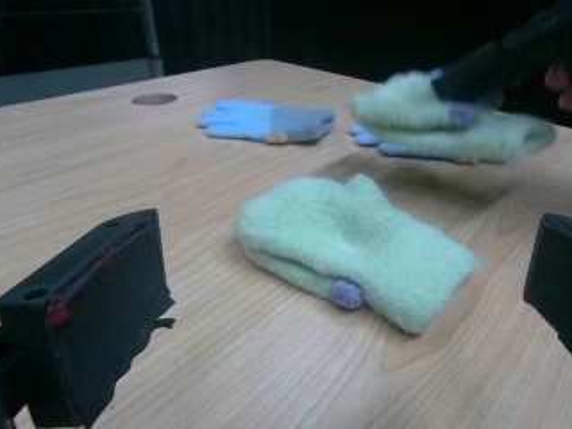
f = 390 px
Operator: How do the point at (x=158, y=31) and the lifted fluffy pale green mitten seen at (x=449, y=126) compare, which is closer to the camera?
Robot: the lifted fluffy pale green mitten seen at (x=449, y=126)
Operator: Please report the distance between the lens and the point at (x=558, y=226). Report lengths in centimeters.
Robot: 8.0 centimeters
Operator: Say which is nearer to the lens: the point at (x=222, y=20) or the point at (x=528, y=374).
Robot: the point at (x=528, y=374)
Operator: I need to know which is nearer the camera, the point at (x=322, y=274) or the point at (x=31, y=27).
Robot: the point at (x=322, y=274)
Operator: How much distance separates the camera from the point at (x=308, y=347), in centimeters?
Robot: 16.0 centimeters
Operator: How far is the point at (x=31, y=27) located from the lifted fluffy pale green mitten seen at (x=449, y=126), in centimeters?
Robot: 177.4 centimeters
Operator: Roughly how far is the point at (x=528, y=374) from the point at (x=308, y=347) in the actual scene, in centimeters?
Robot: 8.7 centimeters
